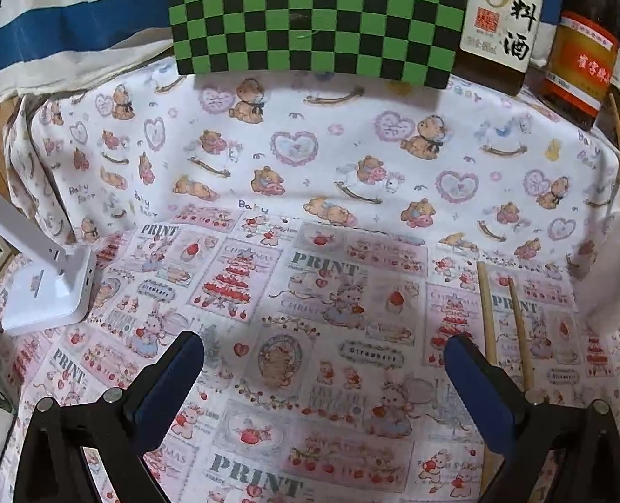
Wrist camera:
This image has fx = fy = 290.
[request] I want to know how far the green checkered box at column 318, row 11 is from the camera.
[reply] around 4.5 inches
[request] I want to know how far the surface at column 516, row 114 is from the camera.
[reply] around 5.7 inches
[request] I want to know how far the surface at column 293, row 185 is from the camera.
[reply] around 9.4 inches
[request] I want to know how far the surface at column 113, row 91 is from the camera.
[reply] around 7.3 inches
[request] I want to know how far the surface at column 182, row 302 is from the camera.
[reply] around 8.1 inches
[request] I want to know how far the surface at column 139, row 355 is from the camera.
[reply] around 6.7 inches
